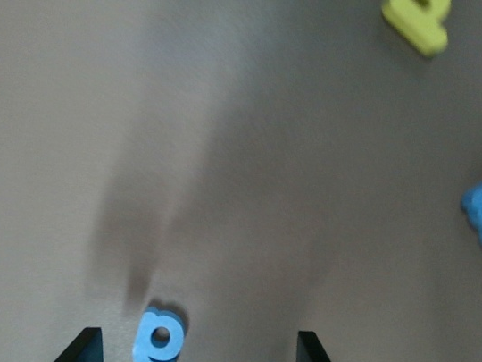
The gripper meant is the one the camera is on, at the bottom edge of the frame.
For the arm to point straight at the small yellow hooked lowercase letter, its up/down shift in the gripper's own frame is 0.155 m up.
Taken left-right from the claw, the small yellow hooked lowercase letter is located 0.102 m to the right.
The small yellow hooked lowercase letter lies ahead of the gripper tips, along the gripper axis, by 0.009 m.
